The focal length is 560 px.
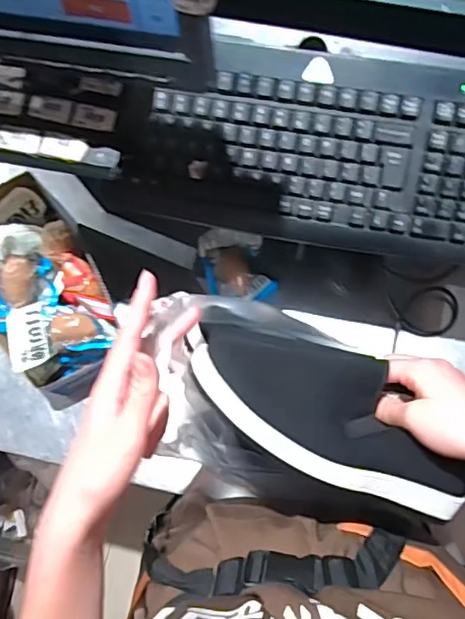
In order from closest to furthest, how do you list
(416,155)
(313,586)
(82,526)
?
(82,526)
(313,586)
(416,155)

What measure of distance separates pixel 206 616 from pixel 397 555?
7.77 inches

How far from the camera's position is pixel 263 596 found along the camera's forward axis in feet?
1.20

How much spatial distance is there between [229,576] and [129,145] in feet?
1.31

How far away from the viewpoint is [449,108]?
495mm

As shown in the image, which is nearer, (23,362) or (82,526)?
(82,526)

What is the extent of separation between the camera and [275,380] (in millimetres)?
396

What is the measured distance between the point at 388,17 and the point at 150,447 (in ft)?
1.42

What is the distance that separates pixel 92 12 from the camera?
0.37 m

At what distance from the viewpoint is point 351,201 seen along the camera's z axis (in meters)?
0.53

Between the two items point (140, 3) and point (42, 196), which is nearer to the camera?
point (140, 3)

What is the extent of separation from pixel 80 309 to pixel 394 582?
432 mm

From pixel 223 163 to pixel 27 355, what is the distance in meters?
0.29

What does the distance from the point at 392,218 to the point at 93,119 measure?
0.28 meters

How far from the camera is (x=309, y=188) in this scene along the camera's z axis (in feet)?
1.73

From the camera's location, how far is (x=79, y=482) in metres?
0.35

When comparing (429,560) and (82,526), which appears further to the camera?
(429,560)

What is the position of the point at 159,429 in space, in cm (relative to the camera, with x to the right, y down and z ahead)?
(-5.4, 8.9, 41.0)

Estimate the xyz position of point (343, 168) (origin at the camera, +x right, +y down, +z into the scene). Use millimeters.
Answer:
(102, -128, 516)

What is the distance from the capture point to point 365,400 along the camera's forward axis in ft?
1.44

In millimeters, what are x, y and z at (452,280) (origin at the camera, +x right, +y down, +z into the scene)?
(272, -35, 683)

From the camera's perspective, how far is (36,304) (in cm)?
64.6

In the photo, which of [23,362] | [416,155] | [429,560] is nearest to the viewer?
[429,560]
